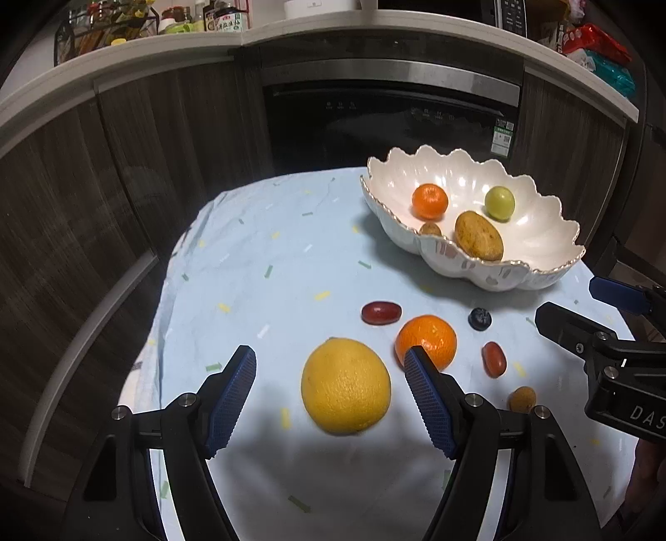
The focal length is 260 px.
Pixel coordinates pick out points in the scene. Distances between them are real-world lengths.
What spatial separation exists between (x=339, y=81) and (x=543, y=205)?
1.527 feet

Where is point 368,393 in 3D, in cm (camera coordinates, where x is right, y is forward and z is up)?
(2.1, 12.5, -5.9)

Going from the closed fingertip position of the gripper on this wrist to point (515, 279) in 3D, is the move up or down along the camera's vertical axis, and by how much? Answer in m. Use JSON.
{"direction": "up", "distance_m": 0.037}

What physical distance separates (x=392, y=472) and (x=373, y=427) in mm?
35

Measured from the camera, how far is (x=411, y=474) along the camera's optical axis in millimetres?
123

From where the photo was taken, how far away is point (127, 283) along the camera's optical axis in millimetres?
354

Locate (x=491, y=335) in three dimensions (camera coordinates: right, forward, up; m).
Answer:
(0.145, 0.191, -0.047)

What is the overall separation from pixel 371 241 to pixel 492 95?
0.435 m

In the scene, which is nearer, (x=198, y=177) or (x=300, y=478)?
(x=300, y=478)

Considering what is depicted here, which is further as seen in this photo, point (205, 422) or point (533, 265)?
point (533, 265)

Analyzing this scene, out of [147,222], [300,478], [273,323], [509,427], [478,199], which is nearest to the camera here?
[509,427]

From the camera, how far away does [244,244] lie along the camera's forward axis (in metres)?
0.288

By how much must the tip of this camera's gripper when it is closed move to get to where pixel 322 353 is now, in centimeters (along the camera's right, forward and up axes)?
(-0.4, 1.3, -0.6)

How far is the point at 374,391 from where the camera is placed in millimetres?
127

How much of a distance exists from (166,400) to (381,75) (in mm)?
620

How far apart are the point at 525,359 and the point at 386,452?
0.146m

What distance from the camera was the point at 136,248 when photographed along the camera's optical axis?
362 millimetres

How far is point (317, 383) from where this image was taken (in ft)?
0.431

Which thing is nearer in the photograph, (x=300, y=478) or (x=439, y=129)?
(x=300, y=478)

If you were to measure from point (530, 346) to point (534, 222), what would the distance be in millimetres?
202

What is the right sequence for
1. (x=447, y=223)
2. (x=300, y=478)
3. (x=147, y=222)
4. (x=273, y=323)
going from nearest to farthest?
(x=300, y=478)
(x=273, y=323)
(x=447, y=223)
(x=147, y=222)

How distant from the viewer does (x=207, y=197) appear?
1.660 feet

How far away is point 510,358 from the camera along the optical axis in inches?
6.77

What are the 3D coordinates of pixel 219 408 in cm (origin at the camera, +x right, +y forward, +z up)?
(-3.7, 7.2, -4.2)

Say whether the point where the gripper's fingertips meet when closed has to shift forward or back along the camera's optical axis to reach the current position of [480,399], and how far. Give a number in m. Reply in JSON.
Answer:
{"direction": "back", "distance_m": 0.060}

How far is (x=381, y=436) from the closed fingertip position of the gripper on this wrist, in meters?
0.076

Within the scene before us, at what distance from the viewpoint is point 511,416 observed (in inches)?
2.49
